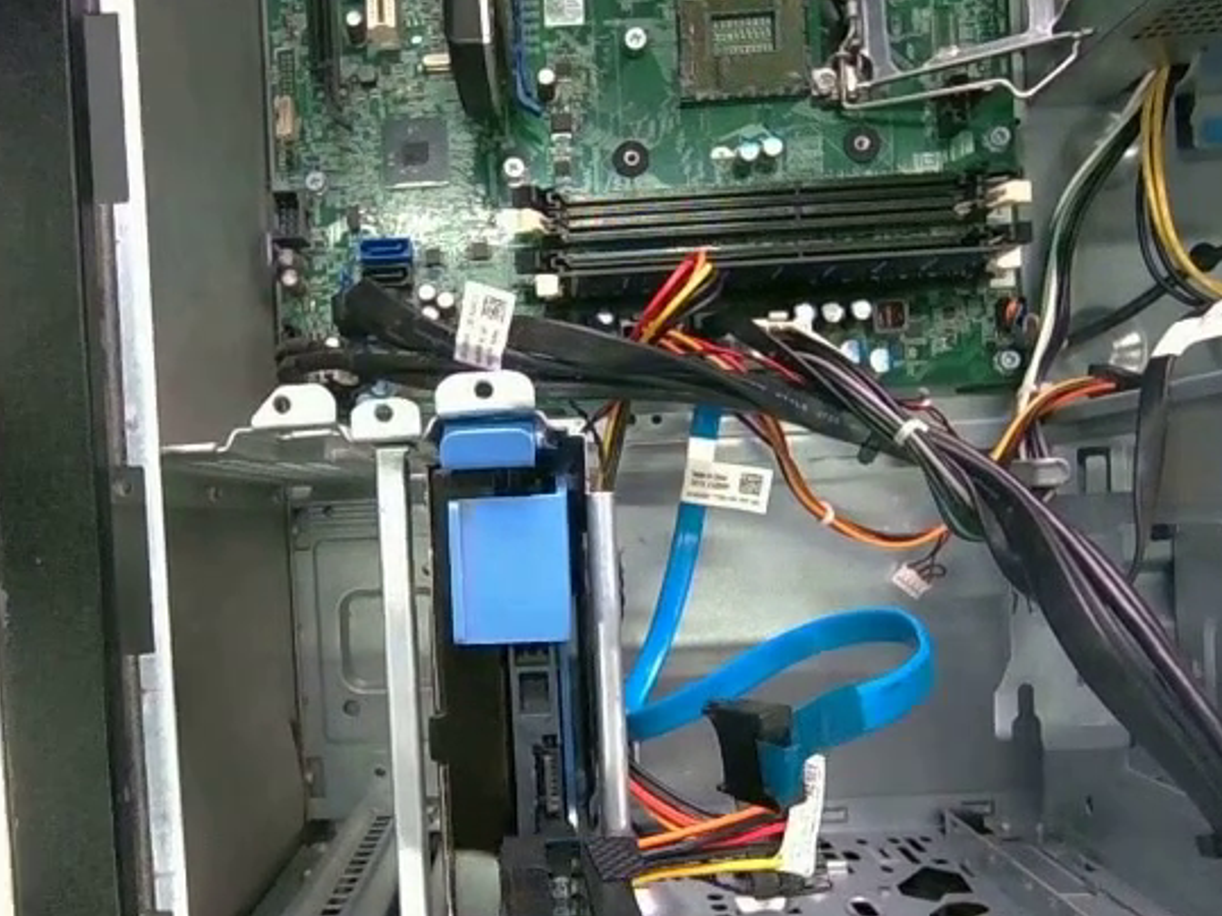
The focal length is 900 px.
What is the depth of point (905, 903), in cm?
25.3
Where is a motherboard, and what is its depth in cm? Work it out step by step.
Position in the image: (540, 139)
Opposite edges: (273, 184), (1021, 184)
Size in pixels = 1021 - 273 = 748 px
Actual size ~ 23.7 cm
Distance = focal length * actual size / size in pixels = 900 * 23.7 / 748 = 28.5 cm
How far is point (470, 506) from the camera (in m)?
0.16
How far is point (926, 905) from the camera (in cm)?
25.0
